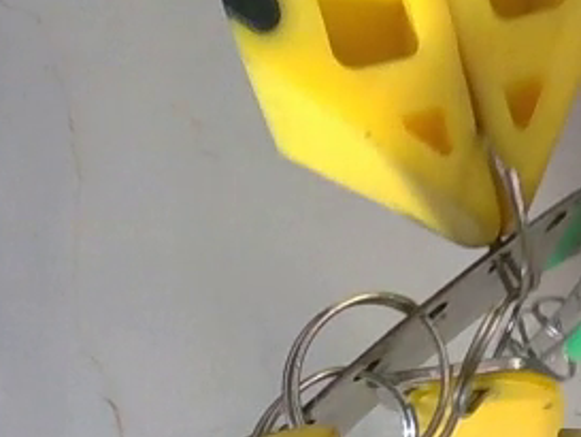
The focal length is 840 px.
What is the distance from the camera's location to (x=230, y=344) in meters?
0.317

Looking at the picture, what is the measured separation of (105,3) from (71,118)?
67mm

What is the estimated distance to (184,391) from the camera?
12.19 inches

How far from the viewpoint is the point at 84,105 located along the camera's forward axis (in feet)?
1.232

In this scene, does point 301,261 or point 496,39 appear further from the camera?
point 301,261

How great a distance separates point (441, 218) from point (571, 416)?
0.222 meters

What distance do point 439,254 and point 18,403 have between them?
16.0 centimetres

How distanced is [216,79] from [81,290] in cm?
10.9

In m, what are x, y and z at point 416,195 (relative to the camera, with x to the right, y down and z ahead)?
(0.015, -0.003, 0.101)

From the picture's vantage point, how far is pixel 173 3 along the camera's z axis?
1.325 ft

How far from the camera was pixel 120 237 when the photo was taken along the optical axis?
342 mm

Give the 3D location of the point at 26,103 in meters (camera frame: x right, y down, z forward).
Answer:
(-0.110, -0.050, 0.377)

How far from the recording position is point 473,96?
0.100 m

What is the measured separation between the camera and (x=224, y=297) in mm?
327

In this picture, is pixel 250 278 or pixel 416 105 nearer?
pixel 416 105

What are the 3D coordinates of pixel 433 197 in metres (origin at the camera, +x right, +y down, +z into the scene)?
(0.017, -0.003, 0.100)

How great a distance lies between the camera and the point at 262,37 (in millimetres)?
98

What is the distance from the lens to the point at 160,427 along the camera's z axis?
30.4 centimetres
